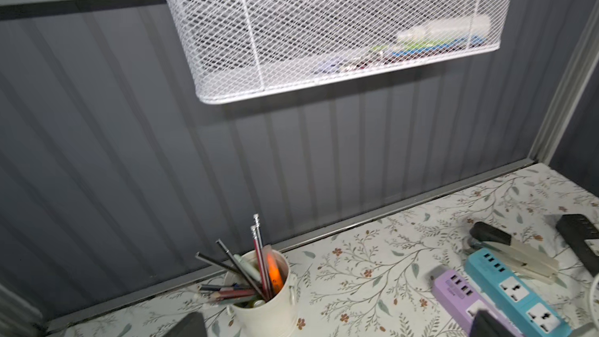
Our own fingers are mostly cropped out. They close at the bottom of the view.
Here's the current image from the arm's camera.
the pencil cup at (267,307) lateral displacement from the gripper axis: left by 9.2 cm
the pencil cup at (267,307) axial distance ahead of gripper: 18.6 cm
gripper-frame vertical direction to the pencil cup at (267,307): down
